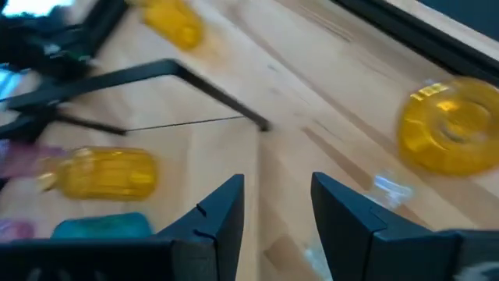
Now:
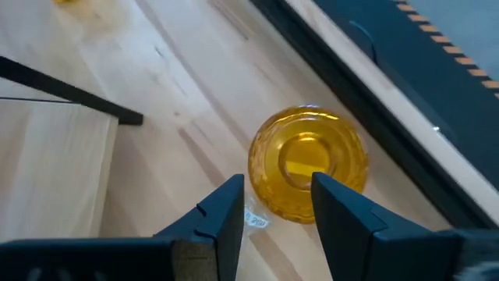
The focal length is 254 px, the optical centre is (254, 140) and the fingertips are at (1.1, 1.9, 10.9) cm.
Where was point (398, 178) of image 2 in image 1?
out of view
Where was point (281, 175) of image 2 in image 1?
[448, 138]
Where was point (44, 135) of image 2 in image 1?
[204, 148]
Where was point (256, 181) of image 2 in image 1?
[416, 150]
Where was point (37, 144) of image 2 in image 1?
[201, 155]
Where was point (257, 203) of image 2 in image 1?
[400, 173]
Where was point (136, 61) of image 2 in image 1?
[254, 79]
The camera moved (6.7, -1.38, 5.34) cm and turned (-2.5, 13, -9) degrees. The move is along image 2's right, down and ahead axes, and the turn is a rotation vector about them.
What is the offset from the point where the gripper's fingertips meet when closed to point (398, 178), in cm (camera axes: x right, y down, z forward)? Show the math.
In image 1: out of view, so can't triangulate
Depth ≈ 21.4 cm
Right of the camera ≈ 12.3 cm
Down from the camera ≈ 3.2 cm
Offset = (right, down, depth) − fingertips = (12.3, 3.2, 21.4) − (1.1, 1.9, 10.9) = (11.2, 1.3, 10.5) cm
Would the fingertips close on that exact spot? no
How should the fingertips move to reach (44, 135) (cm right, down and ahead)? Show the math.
In image 1: (204, 148)
Lens distortion: small
Without the rotation = (204, 148) rotated by (2.5, -13, 9) degrees = (141, 124)
Parallax in x = 141 − 44 = 97 px
Pixels from centre = 141 − 254 = -113 px
Depth = (focal length × move right − pixels from centre × move ahead) / parallax = (254 × 6.7 − (-113) × 5.34) / 97 = (1701.8 − (-603.42)) / 97 = 2305.22 / 97 = 23.8 cm
Right of the camera ≈ -20.0 cm
Down from the camera ≈ -0.5 cm
Offset = (right, down, depth) − fingertips = (-20.0, -0.5, 23.8) − (1.1, 1.9, 10.9) = (-21.1, -2.4, 12.9) cm
Would the fingertips close on that exact spot? no
